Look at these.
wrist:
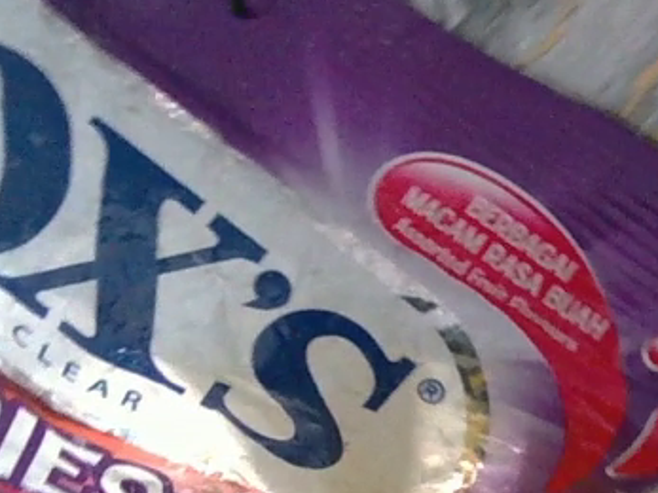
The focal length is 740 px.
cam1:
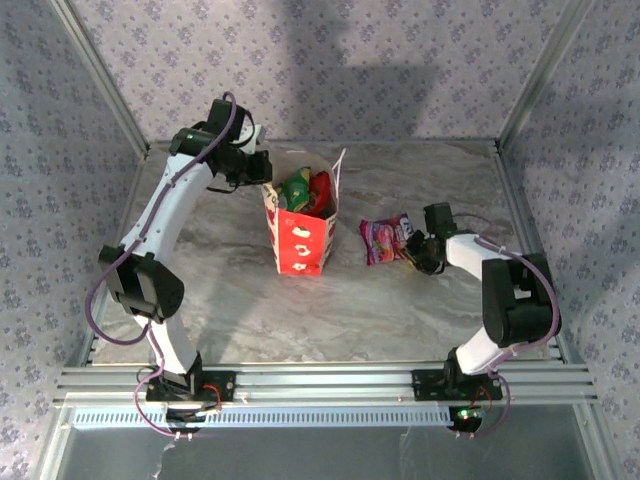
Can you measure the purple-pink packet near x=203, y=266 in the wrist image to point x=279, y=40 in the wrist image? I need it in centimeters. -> about 2.6cm
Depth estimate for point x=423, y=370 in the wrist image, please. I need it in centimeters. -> about 8.0cm
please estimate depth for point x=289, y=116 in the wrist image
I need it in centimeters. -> about 8.1cm
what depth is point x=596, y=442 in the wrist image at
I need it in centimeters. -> about 7.6cm
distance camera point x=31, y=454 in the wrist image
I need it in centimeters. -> about 9.2cm
